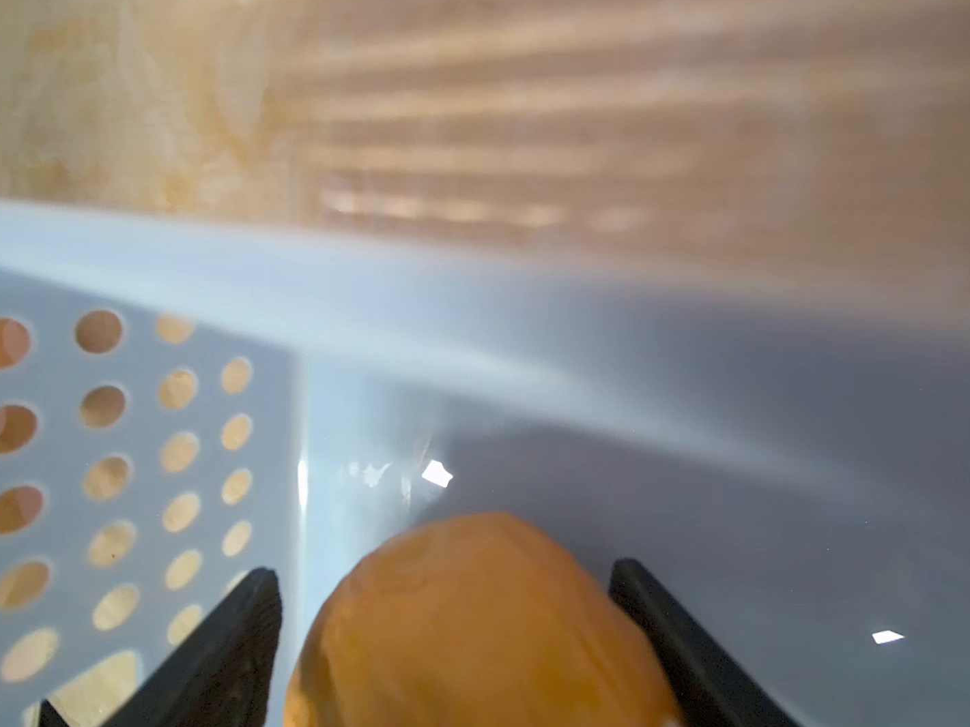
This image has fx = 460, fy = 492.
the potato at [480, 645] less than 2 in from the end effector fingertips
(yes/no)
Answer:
yes
